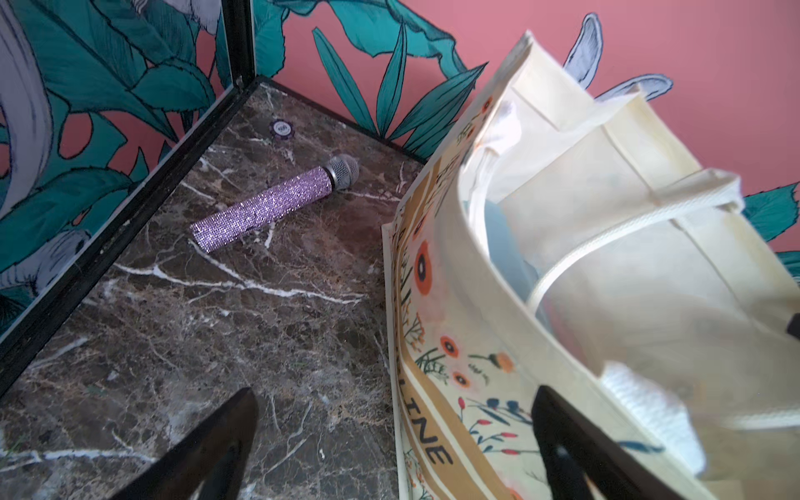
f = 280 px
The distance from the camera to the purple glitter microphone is 15in.
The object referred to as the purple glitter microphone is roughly 9in long.
